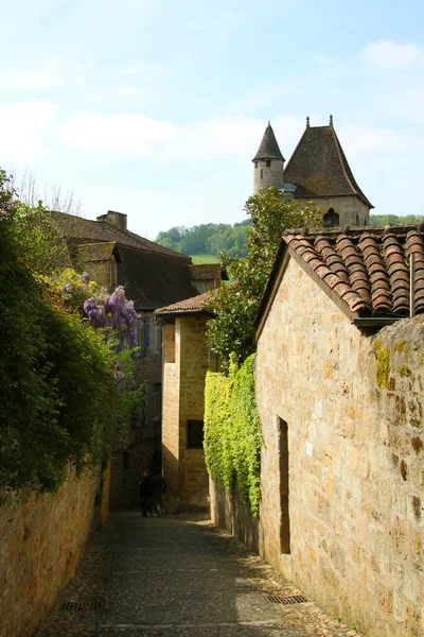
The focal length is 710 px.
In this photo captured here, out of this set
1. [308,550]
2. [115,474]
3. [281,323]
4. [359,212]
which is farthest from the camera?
[359,212]

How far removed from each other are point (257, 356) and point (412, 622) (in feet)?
25.8

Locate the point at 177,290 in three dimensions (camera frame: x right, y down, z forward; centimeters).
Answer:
(-158, -129, 3250)

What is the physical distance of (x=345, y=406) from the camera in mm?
6848

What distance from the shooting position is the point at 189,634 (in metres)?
7.15

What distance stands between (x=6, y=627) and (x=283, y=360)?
17.3 ft

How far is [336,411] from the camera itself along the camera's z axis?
716 cm

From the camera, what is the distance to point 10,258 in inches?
242

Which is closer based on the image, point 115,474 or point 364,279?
point 364,279

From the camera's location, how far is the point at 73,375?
8.13 m

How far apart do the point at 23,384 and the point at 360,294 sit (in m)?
3.16

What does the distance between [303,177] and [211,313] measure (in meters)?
29.2

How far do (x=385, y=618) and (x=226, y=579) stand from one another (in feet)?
16.1

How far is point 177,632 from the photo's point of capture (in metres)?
7.24

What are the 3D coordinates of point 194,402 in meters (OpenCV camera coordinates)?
(-0.58, 2.79, 23.52)

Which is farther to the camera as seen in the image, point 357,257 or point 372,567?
point 357,257

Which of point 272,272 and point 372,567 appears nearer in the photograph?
point 372,567

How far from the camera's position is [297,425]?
30.0ft

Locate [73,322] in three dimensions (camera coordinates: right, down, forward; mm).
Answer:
(-1803, 48, 9250)

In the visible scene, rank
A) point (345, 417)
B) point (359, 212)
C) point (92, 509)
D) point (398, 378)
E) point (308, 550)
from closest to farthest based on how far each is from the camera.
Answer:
point (398, 378), point (345, 417), point (308, 550), point (92, 509), point (359, 212)

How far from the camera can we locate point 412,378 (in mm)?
4988

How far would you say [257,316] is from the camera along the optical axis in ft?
40.3

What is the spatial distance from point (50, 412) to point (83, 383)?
1691mm
